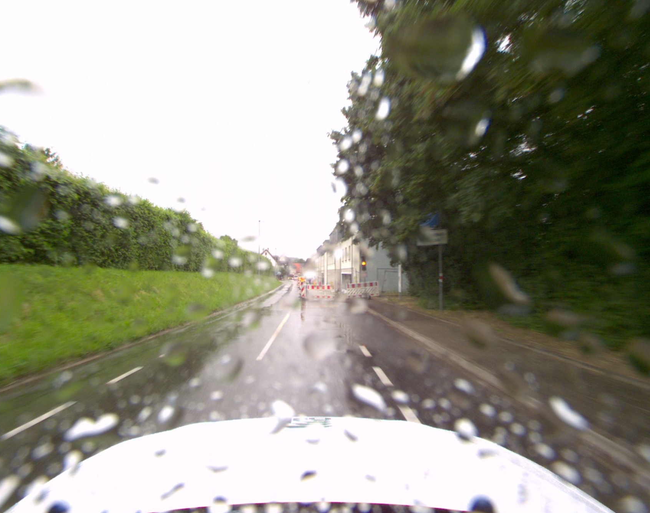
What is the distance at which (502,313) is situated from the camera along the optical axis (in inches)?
437

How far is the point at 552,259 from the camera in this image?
859cm

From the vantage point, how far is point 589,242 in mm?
6679

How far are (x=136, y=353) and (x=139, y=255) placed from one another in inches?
422

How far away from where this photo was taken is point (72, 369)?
6.66m

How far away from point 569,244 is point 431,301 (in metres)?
8.35

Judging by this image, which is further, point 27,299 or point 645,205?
point 27,299

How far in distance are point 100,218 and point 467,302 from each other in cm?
1487

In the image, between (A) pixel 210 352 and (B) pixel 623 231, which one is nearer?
(B) pixel 623 231

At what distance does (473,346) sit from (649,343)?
2521mm

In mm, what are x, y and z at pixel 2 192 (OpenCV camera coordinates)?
(-8918, -1742, 9610)

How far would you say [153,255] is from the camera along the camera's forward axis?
20.0m

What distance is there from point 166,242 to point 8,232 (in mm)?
11657

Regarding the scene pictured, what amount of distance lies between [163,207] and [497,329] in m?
20.6

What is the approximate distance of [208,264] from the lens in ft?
102

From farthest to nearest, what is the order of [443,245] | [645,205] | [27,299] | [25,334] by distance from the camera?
[443,245] → [27,299] → [25,334] → [645,205]

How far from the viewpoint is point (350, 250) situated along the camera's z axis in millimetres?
36322

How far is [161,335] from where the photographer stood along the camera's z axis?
10.7 metres

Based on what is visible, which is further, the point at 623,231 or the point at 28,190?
the point at 28,190

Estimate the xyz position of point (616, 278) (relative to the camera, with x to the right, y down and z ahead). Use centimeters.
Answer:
(496, 40, 682)

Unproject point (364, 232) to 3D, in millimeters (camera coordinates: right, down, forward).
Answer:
(2311, -1436, 23847)

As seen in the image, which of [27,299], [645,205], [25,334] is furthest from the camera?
[27,299]

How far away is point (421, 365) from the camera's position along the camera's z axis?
6362 mm
